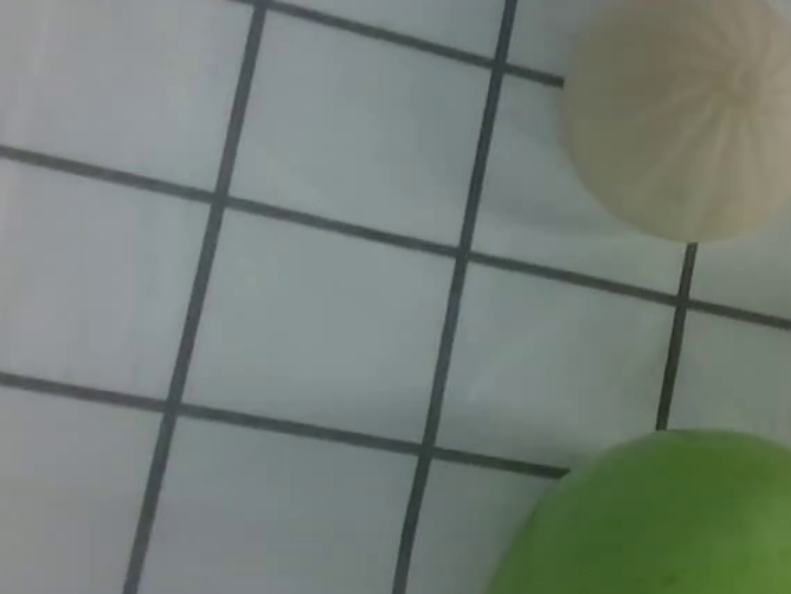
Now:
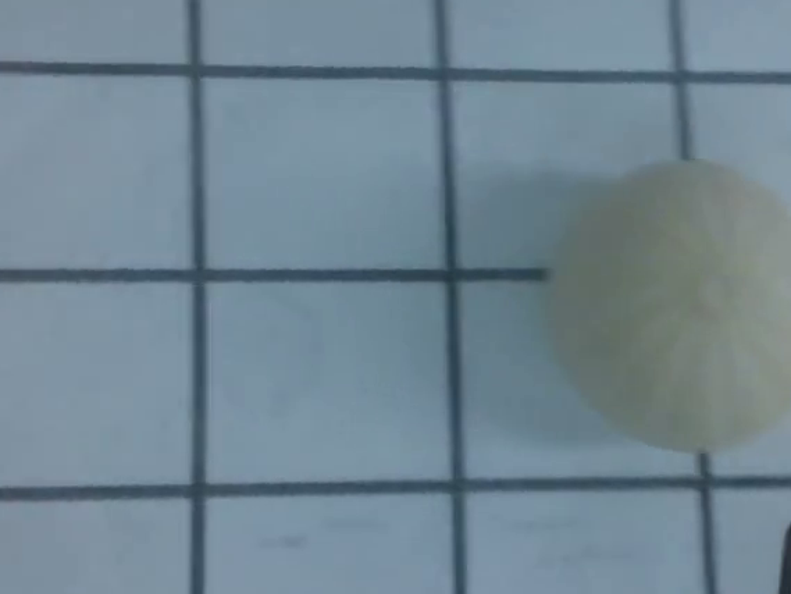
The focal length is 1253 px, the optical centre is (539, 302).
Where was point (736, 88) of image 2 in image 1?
out of view
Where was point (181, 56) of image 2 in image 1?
out of view
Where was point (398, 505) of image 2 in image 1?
out of view
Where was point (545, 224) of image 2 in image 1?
out of view
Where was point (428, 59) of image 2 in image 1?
out of view
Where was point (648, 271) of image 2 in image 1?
out of view
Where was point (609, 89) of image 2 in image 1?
out of view
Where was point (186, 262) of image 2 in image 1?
out of view
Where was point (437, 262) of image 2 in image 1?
out of view
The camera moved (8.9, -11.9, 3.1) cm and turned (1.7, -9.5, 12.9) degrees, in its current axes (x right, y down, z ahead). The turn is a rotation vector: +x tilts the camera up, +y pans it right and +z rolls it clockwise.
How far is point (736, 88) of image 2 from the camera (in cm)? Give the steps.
In image 1: out of view, so can't triangulate
Depth by eye ≈ 25.5 cm
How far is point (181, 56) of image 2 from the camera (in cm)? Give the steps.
In image 1: out of view, so can't triangulate
Depth by eye ≈ 24.6 cm
